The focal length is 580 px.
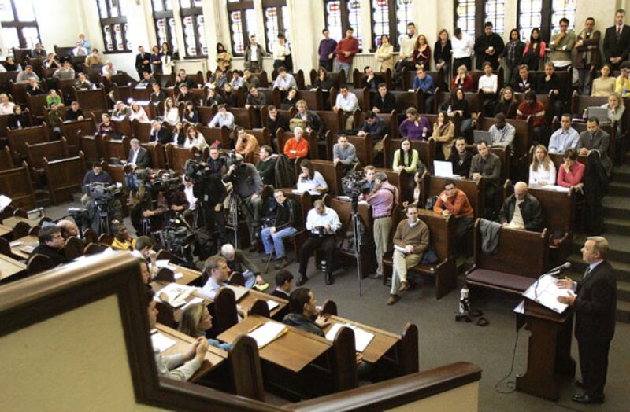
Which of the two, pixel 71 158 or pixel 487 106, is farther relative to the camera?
pixel 71 158

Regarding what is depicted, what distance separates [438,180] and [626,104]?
109 inches

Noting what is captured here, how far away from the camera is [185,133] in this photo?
9.45m

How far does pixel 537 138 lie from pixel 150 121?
272 inches

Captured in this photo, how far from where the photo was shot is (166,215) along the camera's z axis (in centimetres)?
763

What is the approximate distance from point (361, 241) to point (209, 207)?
6.70 ft

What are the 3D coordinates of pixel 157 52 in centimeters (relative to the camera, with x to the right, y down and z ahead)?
(-396, -387, 1461)

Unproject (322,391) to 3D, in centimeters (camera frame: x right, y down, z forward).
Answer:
(5, 114, 357)

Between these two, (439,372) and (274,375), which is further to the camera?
(274,375)

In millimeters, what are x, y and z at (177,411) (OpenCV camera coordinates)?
(-284, 425, 1201)

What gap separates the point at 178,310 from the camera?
426 cm

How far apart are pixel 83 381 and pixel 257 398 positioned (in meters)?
1.76

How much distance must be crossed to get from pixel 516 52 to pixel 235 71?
17.4 feet

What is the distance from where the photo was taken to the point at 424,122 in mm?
8023

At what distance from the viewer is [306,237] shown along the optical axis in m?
7.05

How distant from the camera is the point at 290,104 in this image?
1004 cm

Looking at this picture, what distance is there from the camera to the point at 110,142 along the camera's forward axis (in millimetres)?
10445

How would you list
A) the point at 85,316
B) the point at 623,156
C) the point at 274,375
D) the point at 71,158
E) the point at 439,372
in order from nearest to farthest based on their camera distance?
the point at 85,316
the point at 439,372
the point at 274,375
the point at 623,156
the point at 71,158

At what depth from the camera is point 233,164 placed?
717 cm

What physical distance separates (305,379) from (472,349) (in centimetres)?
191

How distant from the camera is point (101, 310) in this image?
3.53ft

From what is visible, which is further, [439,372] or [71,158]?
[71,158]

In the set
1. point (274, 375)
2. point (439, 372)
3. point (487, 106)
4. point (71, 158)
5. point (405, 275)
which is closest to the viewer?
point (439, 372)
